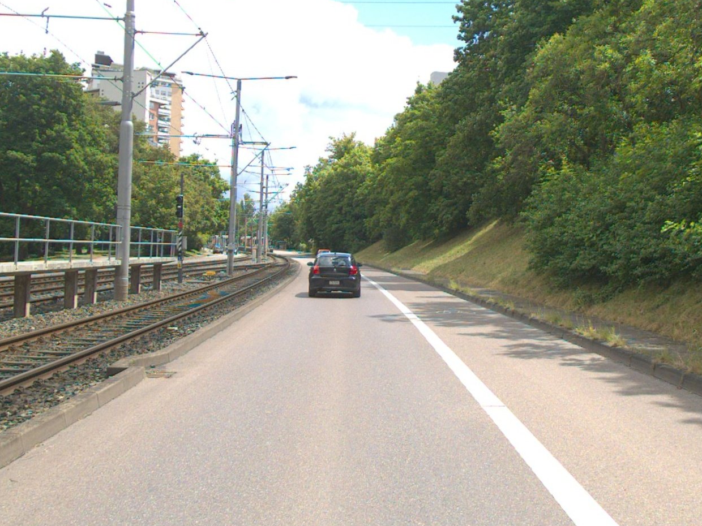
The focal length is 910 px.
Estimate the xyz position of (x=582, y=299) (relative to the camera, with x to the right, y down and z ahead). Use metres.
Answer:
(5.41, 0.81, 21.15)

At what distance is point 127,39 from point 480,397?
61.8ft

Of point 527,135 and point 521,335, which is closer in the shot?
point 521,335

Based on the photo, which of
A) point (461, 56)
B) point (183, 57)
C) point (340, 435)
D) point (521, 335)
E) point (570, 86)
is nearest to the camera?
point (340, 435)

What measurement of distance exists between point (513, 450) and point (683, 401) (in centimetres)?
311

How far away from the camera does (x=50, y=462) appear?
671cm

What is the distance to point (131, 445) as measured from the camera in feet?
23.7

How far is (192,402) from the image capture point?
9.31 meters

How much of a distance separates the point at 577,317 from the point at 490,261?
2289 cm

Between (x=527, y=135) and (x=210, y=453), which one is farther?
(x=527, y=135)

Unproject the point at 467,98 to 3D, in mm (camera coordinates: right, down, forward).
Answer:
(6629, -8944, 51790)

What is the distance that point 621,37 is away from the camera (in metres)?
22.1

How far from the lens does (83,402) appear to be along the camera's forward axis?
334 inches

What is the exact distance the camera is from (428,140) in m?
78.8

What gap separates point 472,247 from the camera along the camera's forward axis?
191 feet

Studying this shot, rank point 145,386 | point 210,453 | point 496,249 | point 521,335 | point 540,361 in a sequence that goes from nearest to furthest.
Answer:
point 210,453 → point 145,386 → point 540,361 → point 521,335 → point 496,249

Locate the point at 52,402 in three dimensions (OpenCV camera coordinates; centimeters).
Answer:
(-282, 126, 878)

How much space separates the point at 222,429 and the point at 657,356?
632 cm

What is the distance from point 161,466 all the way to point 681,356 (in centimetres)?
723

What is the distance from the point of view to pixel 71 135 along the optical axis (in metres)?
80.4

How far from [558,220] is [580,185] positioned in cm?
114

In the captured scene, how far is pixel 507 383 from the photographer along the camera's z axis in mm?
10687

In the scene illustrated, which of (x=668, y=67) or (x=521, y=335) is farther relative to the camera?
(x=668, y=67)
